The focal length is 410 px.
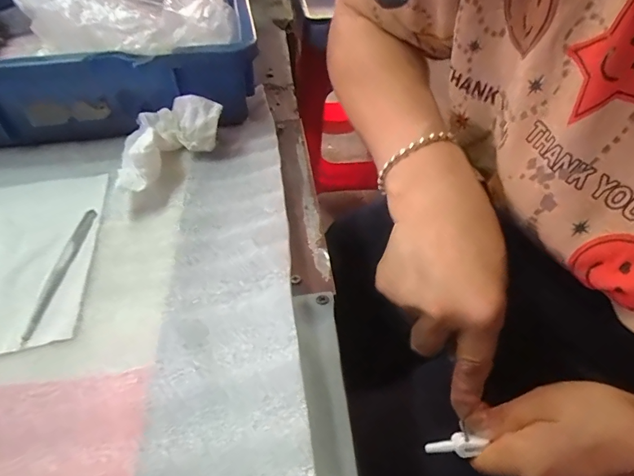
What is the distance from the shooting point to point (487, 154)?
0.986 ft

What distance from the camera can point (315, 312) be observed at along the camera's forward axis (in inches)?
9.14

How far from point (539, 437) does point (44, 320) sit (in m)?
0.300

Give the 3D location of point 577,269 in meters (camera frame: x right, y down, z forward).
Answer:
(0.149, 0.018, 0.234)

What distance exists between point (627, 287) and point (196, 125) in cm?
30.4

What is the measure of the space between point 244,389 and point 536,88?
0.213 m

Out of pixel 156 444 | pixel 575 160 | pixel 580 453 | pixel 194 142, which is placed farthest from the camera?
pixel 194 142

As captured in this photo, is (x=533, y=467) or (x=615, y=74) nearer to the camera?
(x=615, y=74)

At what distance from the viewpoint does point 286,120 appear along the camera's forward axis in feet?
1.264

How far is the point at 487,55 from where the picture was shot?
0.254 metres

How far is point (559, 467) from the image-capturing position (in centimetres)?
23.6

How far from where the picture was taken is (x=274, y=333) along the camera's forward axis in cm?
20.5

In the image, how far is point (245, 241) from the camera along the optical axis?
26.7 centimetres

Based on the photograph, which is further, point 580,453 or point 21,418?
point 580,453

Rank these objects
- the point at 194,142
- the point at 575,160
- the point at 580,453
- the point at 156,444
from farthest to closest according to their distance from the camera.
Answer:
the point at 194,142 → the point at 580,453 → the point at 575,160 → the point at 156,444

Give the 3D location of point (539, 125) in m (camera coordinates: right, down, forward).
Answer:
(0.122, -0.062, 0.225)

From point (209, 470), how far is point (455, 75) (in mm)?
268

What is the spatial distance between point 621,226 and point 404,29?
197 mm

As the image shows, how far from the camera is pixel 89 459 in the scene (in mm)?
183

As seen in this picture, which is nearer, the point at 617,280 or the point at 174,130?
the point at 617,280

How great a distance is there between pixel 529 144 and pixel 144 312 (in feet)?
0.787

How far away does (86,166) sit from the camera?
0.341 m

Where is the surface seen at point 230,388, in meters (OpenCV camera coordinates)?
(-0.040, 0.070, 0.192)
